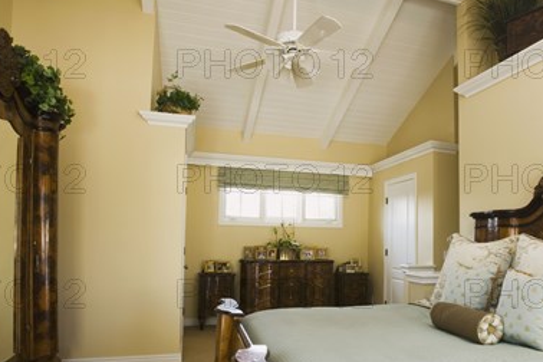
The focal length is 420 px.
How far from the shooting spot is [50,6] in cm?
395

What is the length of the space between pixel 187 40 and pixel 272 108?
54.6 inches

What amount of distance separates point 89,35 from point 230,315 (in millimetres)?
2905

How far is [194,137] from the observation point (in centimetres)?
563

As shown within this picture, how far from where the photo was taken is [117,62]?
3.97 m

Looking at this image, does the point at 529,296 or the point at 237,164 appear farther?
the point at 237,164

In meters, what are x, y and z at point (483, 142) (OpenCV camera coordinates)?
(1.70, -0.30, 3.23)

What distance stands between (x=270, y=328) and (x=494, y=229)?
188 centimetres

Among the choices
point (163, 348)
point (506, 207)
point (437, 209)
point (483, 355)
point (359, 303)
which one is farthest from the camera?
point (359, 303)

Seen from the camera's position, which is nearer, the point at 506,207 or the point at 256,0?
the point at 506,207

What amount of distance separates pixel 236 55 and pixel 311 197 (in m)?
2.24

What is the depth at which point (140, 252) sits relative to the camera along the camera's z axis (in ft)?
12.5

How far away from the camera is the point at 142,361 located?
367cm

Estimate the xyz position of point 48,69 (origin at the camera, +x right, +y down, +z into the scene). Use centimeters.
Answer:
(-144, -71, 299)

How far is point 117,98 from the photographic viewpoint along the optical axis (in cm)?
392

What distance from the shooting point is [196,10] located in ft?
14.4

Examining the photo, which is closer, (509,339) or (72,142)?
(509,339)

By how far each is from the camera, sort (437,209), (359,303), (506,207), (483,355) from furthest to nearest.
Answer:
1. (359,303)
2. (437,209)
3. (506,207)
4. (483,355)

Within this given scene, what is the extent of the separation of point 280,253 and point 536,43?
12.5 feet

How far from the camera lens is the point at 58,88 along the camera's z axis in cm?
303

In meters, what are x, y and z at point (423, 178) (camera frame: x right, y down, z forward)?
(1.78, -0.02, 4.76)

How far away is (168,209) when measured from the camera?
12.8ft

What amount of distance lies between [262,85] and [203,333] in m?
2.99
